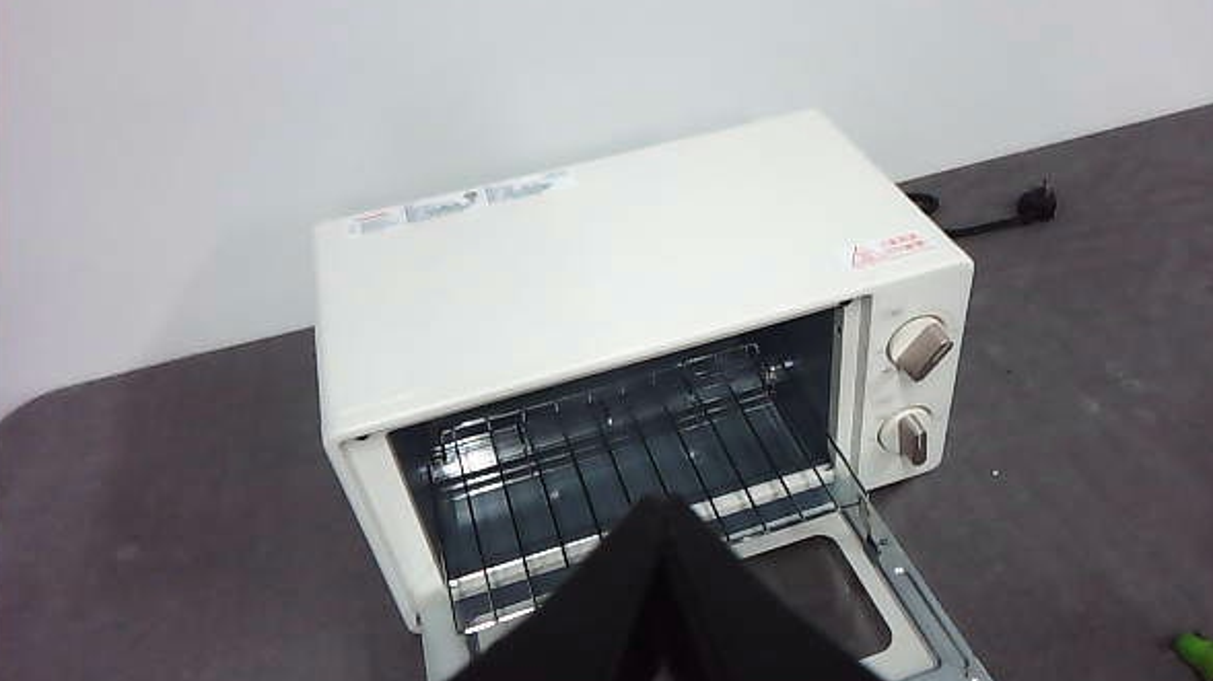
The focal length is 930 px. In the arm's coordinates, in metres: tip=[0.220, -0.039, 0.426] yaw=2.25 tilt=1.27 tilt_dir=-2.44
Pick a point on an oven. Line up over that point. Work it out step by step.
Oven: at (627, 284)
Spot straight below the gripper: below the image
Offset right in the image ≈ -0.036 m
Offset up in the image ≈ 0.355 m
Image right, in the arm's axes = (cos(yaw), sin(yaw)) = (cos(2.25), sin(2.25)) = (-0.628, 0.778)
Image up, in the arm's axes = (-sin(yaw), cos(yaw)) = (-0.778, -0.628)
Move = offset right × image right + offset up × image up = -0.036 × (-0.628, 0.778) + 0.355 × (-0.778, -0.628) = (-0.254, -0.251) m
Goal = tip + move = (0.220, -0.039) + (-0.254, -0.251) = (-0.034, -0.290) m
Distance to move = √((-0.254)² + (-0.251)²) = 0.357 m
Lined up to begin with (within 0.02 m)? 0.357 ≥ 0.02, so no
